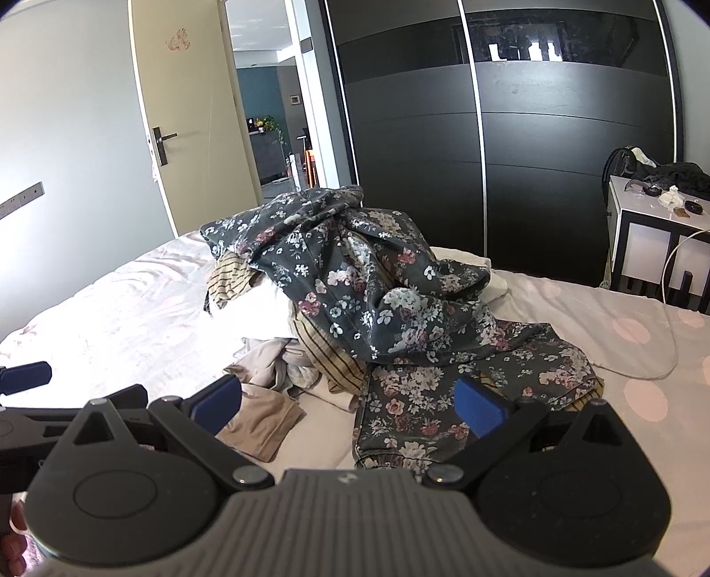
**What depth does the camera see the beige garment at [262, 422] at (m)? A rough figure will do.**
About 0.40 metres.

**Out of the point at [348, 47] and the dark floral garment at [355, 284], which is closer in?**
The dark floral garment at [355, 284].

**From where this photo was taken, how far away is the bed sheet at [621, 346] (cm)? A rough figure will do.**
About 39 centimetres.

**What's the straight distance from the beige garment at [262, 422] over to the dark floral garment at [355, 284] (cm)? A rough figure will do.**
About 22 centimetres.

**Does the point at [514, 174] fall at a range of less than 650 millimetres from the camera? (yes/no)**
No.

